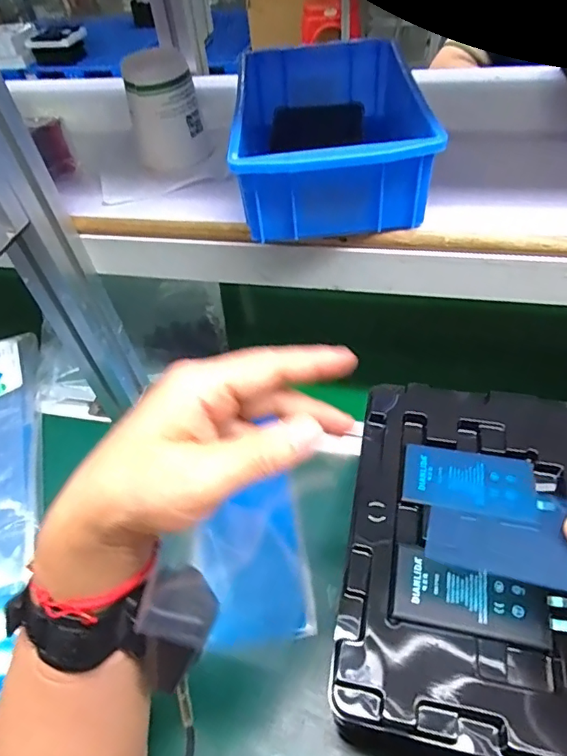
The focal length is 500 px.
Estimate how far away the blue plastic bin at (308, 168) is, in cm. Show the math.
Edge pixels: (228, 140), (447, 140)
Actual size ≈ 16.7 cm
Apparent size = 447 − 228 = 219 px
Distance = focal length × actual size ÷ apparent size = 500 × 16.7 ÷ 219 = 38.1 cm
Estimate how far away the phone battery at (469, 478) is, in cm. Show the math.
Edge pixels: (403, 473), (537, 494)
Actual size ≈ 9.0 cm
Apparent size = √((537 − 403)² + (494 − 473)²) = 136 px
Distance = focal length × actual size ÷ apparent size = 500 × 9.0 ÷ 136 = 33.1 cm
